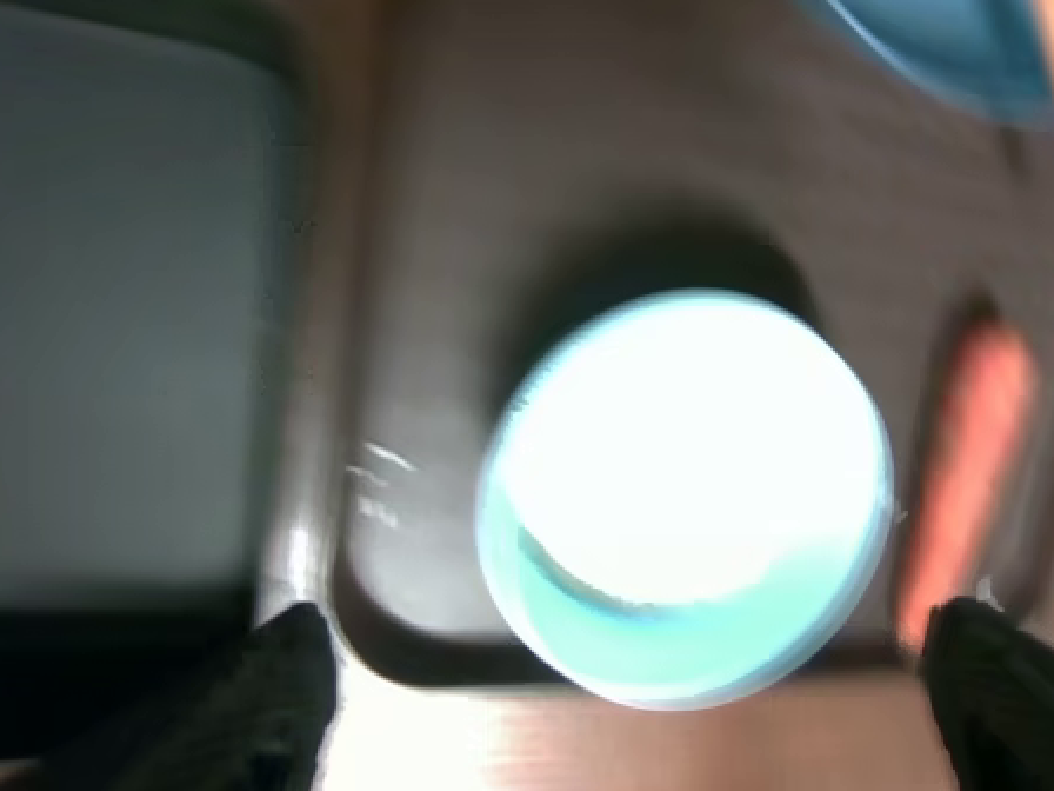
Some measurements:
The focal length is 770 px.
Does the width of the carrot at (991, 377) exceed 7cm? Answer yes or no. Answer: No.
